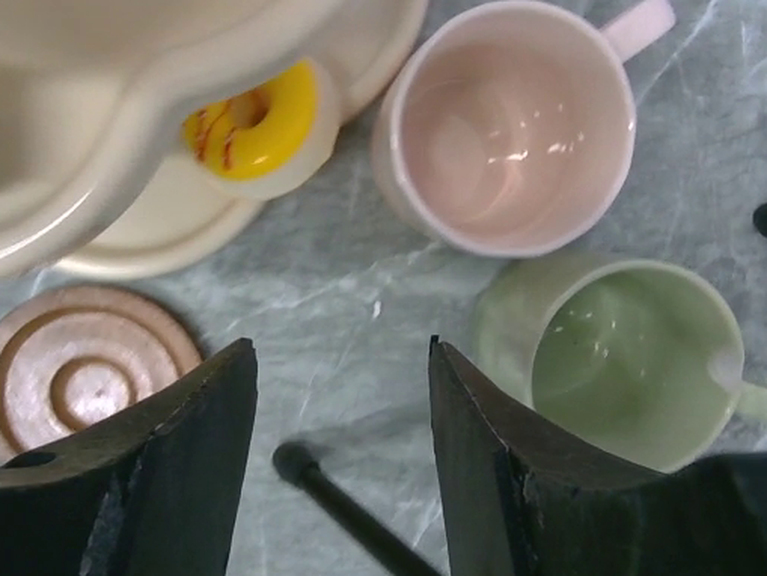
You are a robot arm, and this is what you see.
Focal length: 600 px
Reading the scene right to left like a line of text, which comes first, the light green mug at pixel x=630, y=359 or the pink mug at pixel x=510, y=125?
The light green mug.
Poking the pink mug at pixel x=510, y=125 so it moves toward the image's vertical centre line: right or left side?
Right.
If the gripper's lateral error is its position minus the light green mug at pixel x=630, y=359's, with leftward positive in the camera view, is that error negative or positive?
Positive.
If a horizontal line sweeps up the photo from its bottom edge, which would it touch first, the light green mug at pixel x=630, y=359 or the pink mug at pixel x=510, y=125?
The light green mug.
